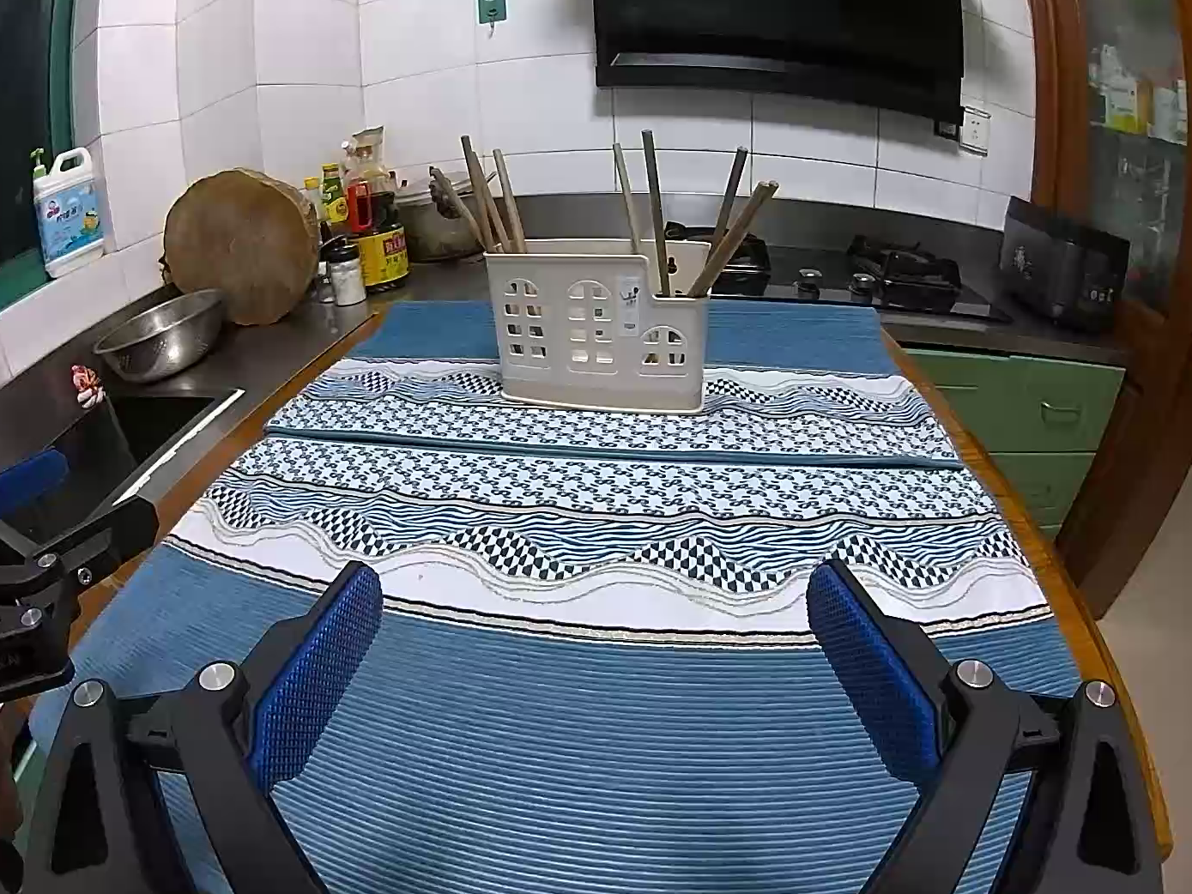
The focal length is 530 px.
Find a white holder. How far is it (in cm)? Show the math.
Location: (584, 331)
Edges: (495, 321), (705, 327)
Size in the image = √((705 − 495)² + (327 − 321)²) = 210 px
Physical size ≈ 18.6 cm
Distance from the camera = focal length × physical size ÷ size in the image = 530 × 18.6 ÷ 210 = 46.9 cm
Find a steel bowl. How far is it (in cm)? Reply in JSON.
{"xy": [165, 339], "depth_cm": 62.5}
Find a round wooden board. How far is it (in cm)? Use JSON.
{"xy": [241, 234], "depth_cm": 75.8}
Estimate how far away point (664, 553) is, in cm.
32.8
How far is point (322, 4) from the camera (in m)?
0.838
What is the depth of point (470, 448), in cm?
44.0
